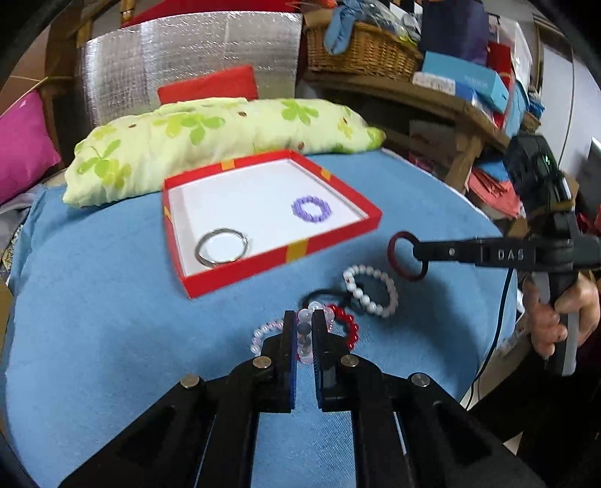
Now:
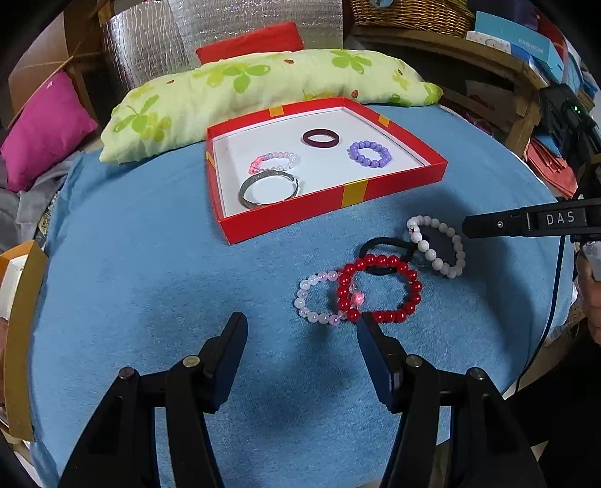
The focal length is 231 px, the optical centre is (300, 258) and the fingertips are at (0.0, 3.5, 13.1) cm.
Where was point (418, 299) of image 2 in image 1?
[356, 338]
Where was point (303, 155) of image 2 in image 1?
[251, 211]
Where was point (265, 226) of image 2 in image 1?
[220, 282]
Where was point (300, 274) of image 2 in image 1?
[253, 324]
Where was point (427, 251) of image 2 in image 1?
[361, 297]
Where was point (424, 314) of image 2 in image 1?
[362, 349]
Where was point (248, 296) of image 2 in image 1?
[209, 344]
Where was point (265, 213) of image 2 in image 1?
[220, 271]
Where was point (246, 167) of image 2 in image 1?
[200, 221]
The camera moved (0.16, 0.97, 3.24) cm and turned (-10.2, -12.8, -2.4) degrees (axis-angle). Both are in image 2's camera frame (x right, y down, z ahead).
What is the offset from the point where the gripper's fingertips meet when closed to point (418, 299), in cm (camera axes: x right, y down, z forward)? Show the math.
Same point in image 1: (356, 338)
Lens distortion: too large to triangulate
Depth ≈ 15.7 cm
Right of the camera ≈ 8.9 cm
Down from the camera ≈ 3.1 cm
Offset = (right, down, depth) − fingertips = (8.9, 3.1, 15.7) − (0.0, 3.5, 13.1) = (8.9, -0.4, 2.6) cm
Between the fingers? no
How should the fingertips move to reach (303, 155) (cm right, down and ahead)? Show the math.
Same point in image 1: (251, 211)
Lens distortion: too large to triangulate
Depth ≈ 28.1 cm
Right of the camera ≈ 0.4 cm
Down from the camera ≈ -13.5 cm
Offset = (right, down, depth) − fingertips = (0.4, -13.5, 28.1) − (0.0, 3.5, 13.1) = (0.4, -17.0, 15.0) cm
Between the fingers? no
